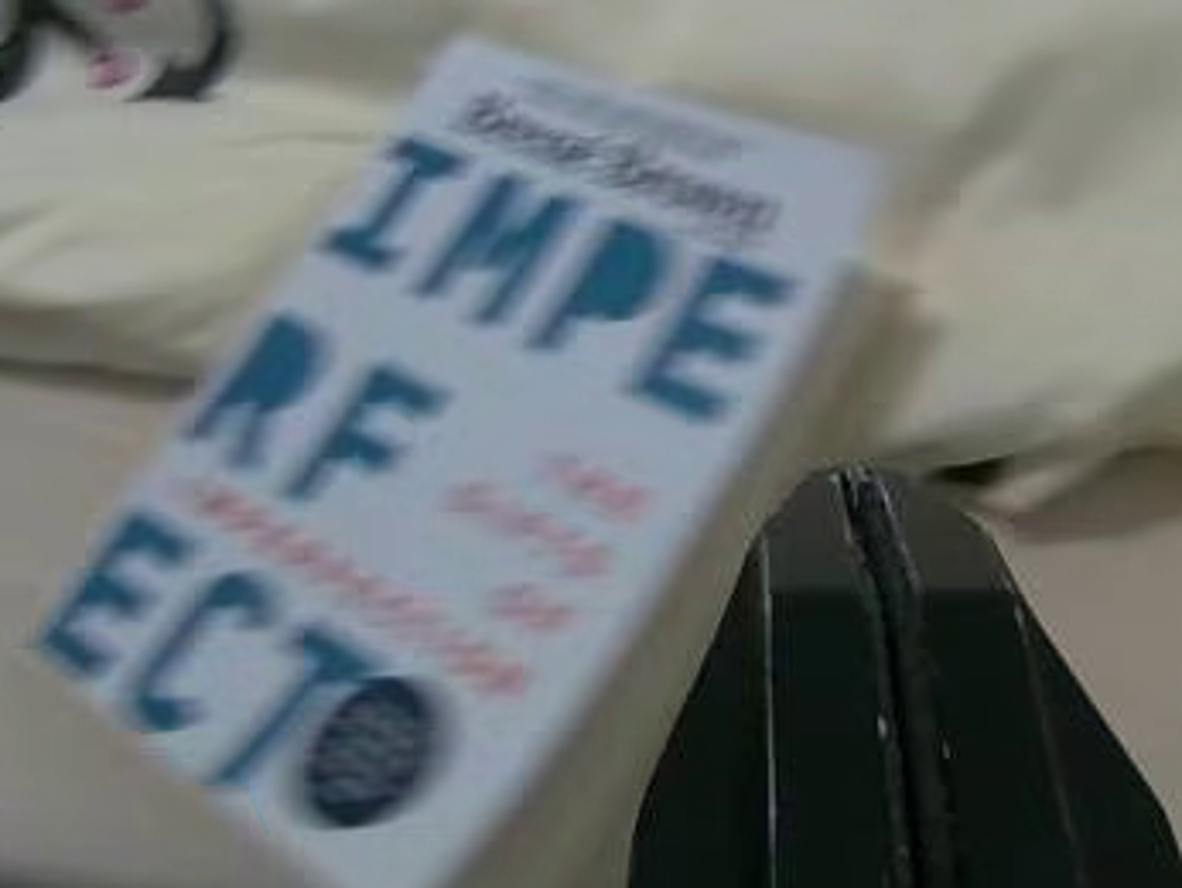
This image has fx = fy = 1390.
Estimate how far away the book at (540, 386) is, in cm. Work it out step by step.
Physical size ≈ 19.8 cm
Endpoints: (253, 834), (718, 110)
Apparent size = √((718 − 253)² + (834 − 110)²) = 860 px
Depth = focal length × physical size / apparent size = 1390 × 19.8 / 860 = 32.0 cm
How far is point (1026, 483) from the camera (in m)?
0.36
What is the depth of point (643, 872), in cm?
7.2
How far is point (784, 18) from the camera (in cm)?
38.0
